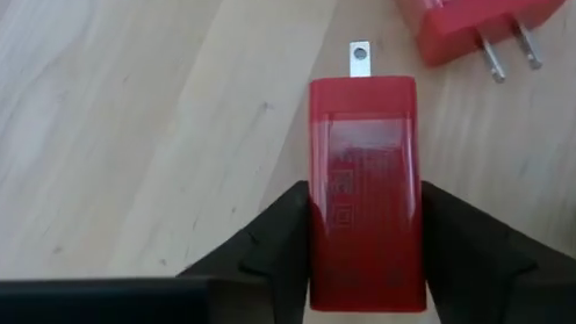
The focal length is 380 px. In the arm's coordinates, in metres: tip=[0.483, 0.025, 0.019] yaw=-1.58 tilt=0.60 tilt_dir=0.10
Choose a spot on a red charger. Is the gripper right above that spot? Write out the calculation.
Red charger: at (365, 188)
Where the gripper would land: (359, 193)
Error right in the image ≈ 0.001 m
Error up in the image ≈ 0.000 m
Image right, in the arm's axes = (cos(yaw), sin(yaw)) = (cos(-1.58), sin(-1.58)) = (-0.009, -1.000)
Image up, in the arm's axes = (-sin(yaw), cos(yaw)) = (1.000, -0.009)
Move = error right × image right + error up × image up = 0.001 × (-0.009, -1.000) + 0.000 × (1.000, -0.009) = (0.000, -0.001) m
New position = tip + move = (0.483, 0.025) + (0.000, -0.001) = (0.483, 0.024) m
Distance to move = √(0.000² + (-0.001)²) = 0.001 m
Lined up (within 0.02 m)? 0.001 < 0.02, so yes
